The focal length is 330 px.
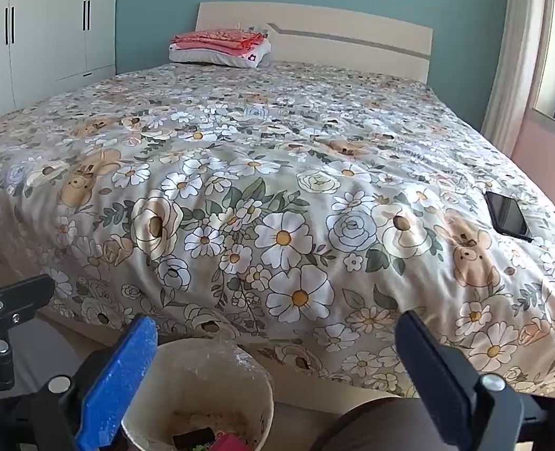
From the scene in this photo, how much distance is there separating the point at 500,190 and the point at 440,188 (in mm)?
209

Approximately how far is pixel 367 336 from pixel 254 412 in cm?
27.4

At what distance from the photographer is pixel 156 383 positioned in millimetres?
518

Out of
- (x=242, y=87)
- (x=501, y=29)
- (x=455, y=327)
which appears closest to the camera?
(x=455, y=327)

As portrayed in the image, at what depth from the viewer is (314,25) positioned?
202.3cm

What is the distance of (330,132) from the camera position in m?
0.757

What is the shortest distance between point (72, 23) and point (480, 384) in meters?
2.923

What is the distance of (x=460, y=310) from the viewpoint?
0.344m

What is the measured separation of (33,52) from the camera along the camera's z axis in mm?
1572

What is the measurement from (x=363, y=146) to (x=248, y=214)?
14.43 inches

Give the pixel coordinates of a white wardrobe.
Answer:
(35,11)

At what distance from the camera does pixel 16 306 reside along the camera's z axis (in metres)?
0.108

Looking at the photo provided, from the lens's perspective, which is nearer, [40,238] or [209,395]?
[40,238]

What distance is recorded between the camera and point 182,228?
1.372 feet

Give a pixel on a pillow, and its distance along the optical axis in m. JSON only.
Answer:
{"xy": [215, 58], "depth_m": 1.895}

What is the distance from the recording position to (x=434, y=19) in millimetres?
1804

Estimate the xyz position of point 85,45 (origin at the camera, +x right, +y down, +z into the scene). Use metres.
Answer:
(-1.599, -1.513, 2.061)

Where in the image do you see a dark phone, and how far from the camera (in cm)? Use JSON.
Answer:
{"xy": [509, 215], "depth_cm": 50.1}

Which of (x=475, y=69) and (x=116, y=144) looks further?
(x=475, y=69)

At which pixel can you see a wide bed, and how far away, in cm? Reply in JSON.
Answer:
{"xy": [279, 181], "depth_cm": 45.8}

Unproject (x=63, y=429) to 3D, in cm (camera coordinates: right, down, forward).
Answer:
(-4.9, 4.7, 5.1)
